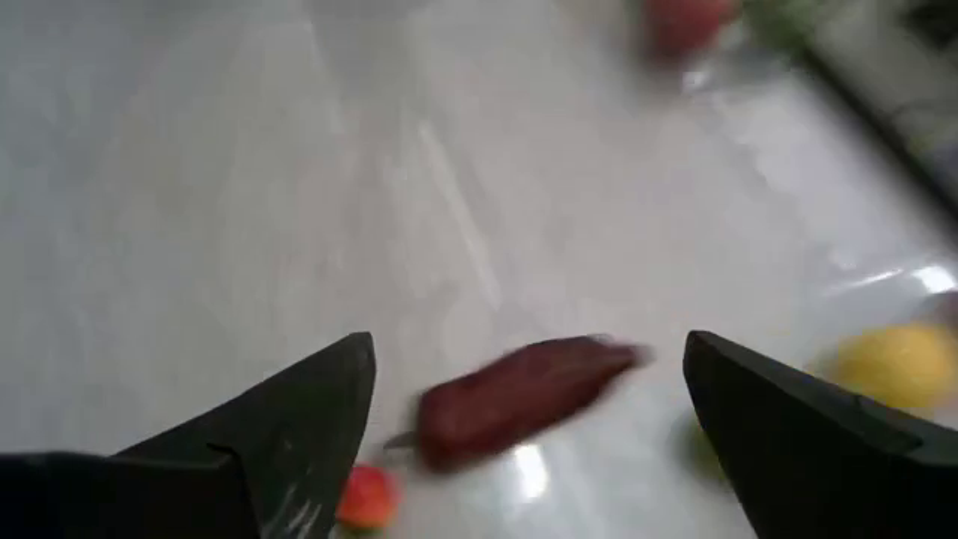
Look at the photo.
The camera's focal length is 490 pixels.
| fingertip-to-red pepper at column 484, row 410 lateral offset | 10 millimeters left |
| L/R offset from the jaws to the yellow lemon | 202 millimeters right |
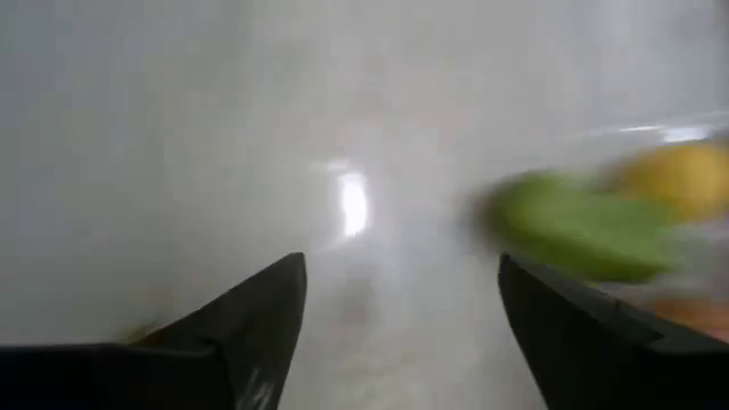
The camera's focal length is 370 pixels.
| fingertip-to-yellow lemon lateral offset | 167 millimeters right |
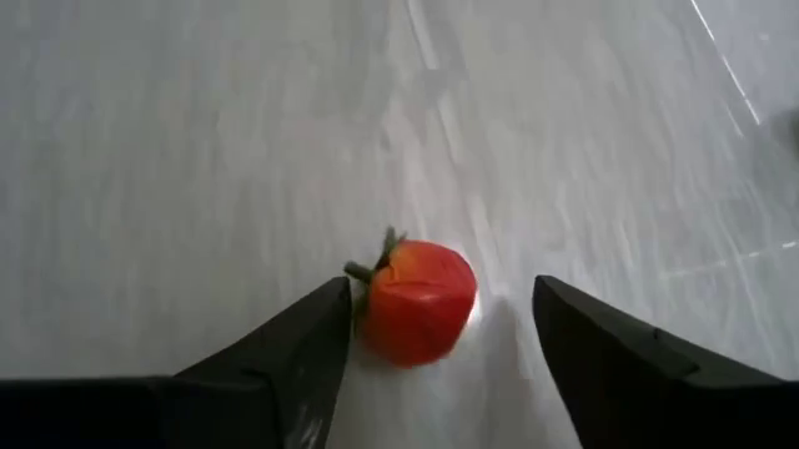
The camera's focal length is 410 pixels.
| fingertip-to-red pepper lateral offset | 8 millimeters left |
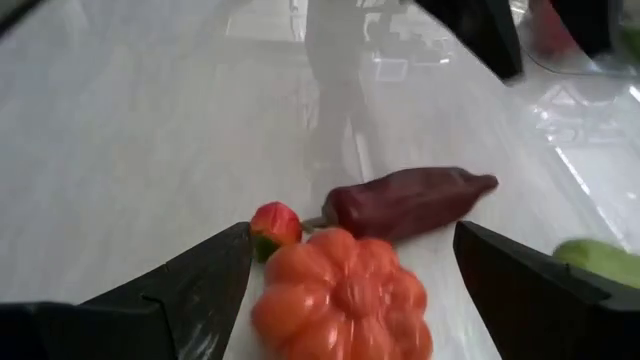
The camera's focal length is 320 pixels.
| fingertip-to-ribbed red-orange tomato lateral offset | 3 millimeters left |
